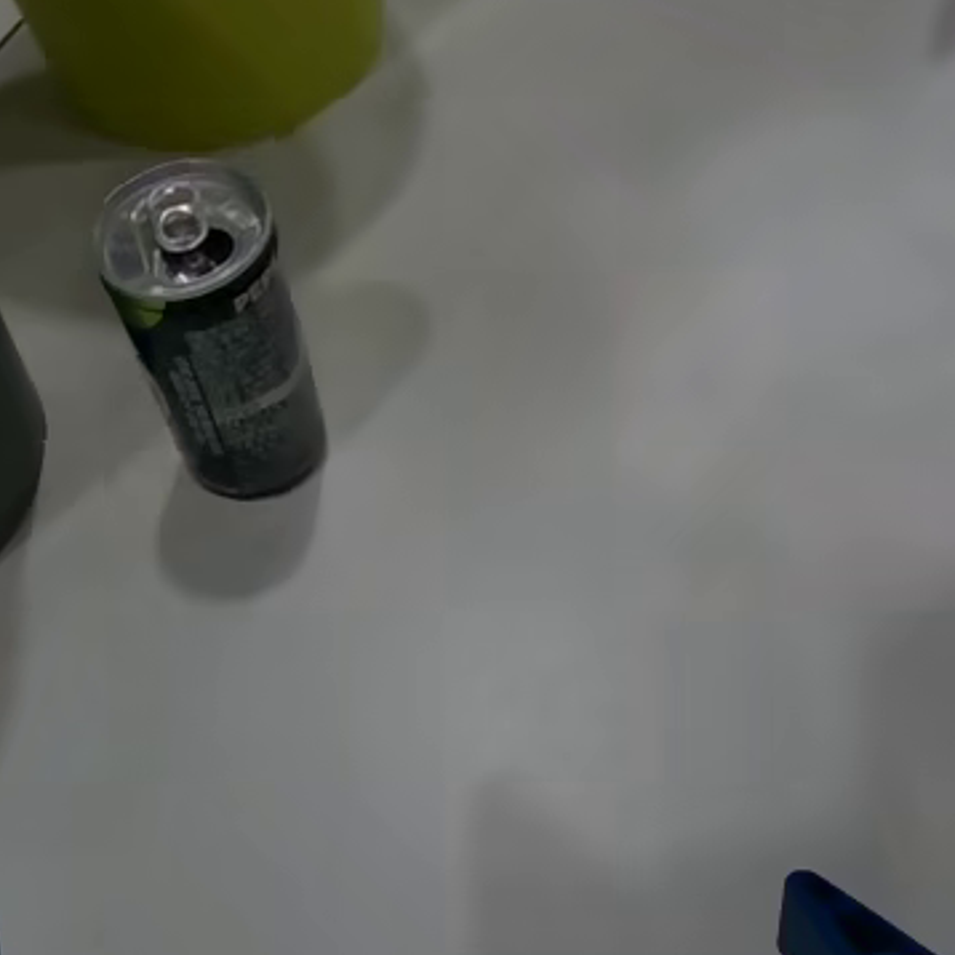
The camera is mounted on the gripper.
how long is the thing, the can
Around 0.110 m, longest side.
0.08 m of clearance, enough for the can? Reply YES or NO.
YES
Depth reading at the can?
About 0.285 m.
